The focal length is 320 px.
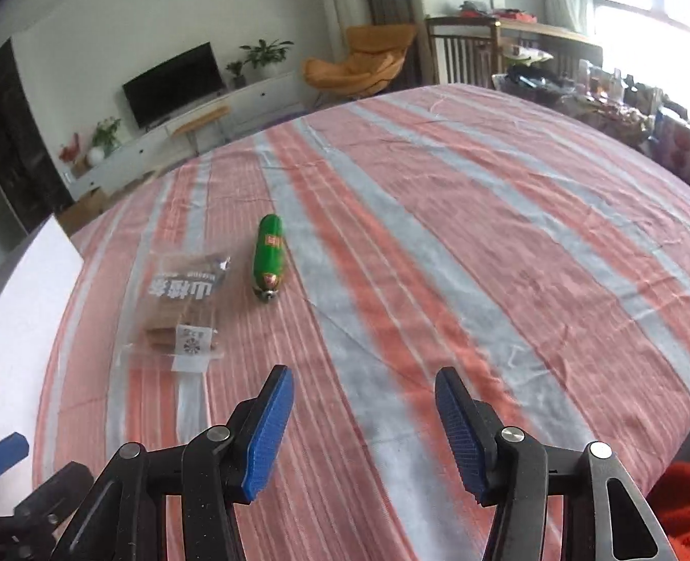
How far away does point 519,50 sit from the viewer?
1.244 metres

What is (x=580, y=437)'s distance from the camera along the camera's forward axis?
0.377ft

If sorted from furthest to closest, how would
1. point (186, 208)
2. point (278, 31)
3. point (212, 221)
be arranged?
point (278, 31) > point (186, 208) > point (212, 221)

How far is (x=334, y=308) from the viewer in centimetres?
21.5

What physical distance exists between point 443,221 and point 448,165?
0.111 metres

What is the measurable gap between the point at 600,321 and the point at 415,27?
2565 millimetres

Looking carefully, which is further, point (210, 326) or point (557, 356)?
point (210, 326)

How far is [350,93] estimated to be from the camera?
67.65 inches

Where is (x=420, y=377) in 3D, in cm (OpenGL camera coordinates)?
(4.1, -5.4, -16.6)

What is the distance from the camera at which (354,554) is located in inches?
4.15

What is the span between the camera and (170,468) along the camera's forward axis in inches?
2.54

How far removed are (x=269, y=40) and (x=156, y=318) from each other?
2913 millimetres

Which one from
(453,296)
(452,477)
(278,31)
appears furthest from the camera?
(278,31)

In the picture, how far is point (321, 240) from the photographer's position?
272 millimetres

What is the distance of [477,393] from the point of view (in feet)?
0.495

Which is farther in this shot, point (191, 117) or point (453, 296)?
point (191, 117)

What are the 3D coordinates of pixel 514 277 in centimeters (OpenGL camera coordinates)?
(11.8, 0.3, -19.9)

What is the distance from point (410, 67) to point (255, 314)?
2633 mm

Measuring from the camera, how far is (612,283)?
0.173 m

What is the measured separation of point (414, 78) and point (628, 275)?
2605 millimetres

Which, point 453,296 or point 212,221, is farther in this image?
point 212,221

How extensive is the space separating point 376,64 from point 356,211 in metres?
1.883

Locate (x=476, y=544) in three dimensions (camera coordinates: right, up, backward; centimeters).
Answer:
(5.8, -11.9, -9.6)
